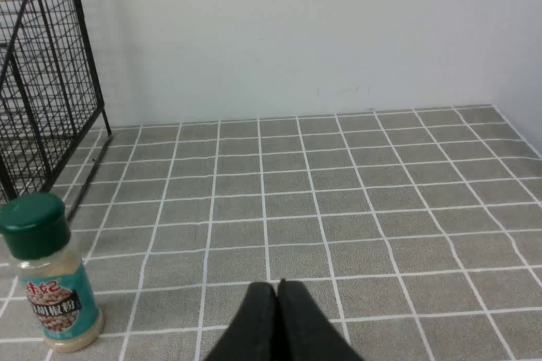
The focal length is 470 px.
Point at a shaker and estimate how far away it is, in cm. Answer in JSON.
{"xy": [49, 272], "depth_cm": 26.6}
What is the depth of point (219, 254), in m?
0.368
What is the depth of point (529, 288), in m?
0.321
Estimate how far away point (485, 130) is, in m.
0.519
